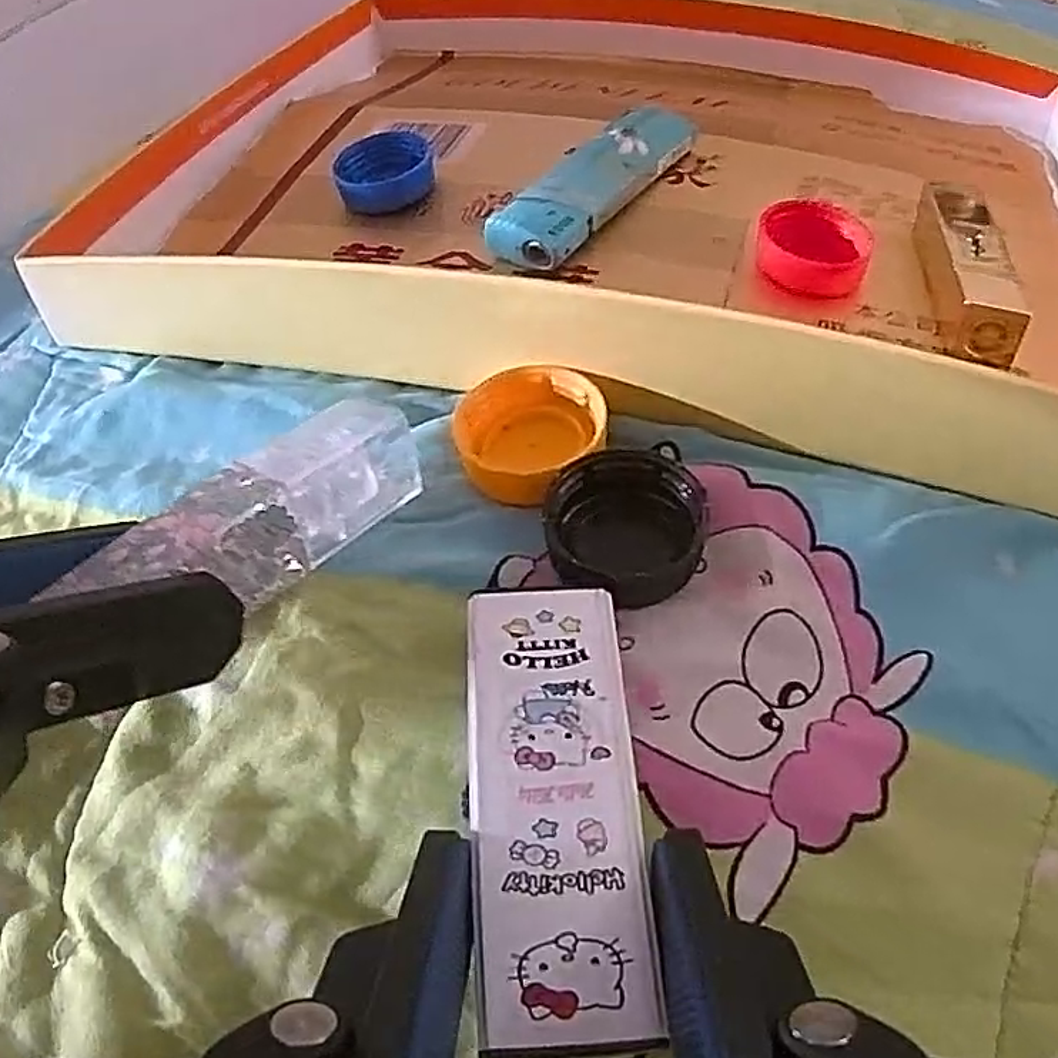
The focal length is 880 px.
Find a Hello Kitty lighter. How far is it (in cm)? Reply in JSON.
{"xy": [563, 819], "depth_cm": 12.3}
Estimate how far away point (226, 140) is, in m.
0.258
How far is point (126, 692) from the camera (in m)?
0.117
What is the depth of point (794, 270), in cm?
20.2
